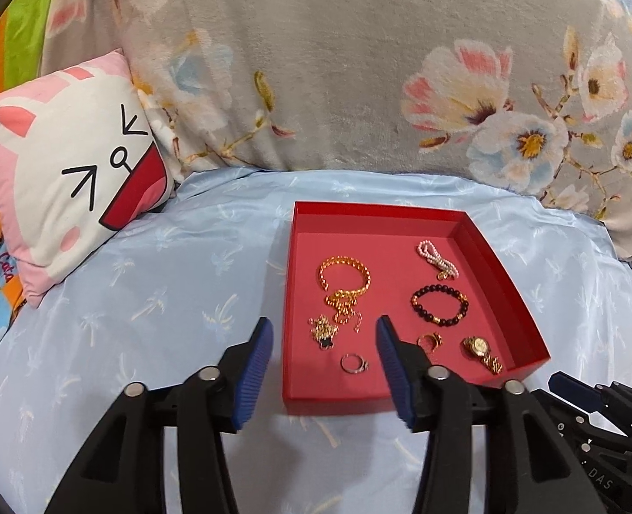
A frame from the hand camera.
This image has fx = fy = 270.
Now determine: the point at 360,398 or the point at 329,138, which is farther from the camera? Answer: point at 329,138
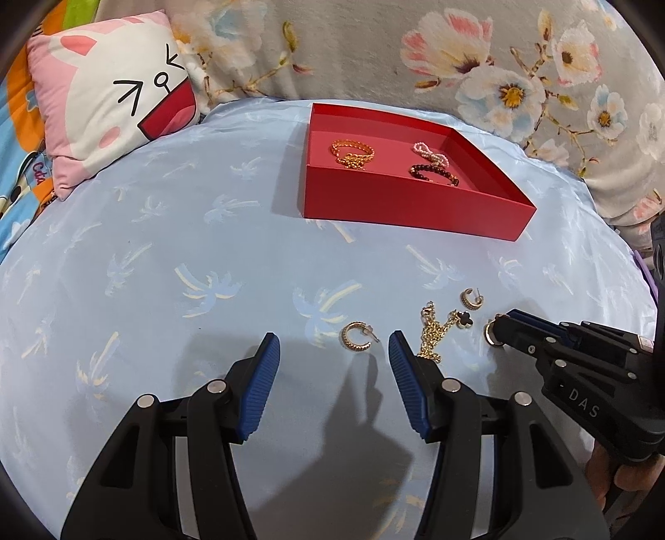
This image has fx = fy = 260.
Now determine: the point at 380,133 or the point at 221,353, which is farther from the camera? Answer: point at 380,133
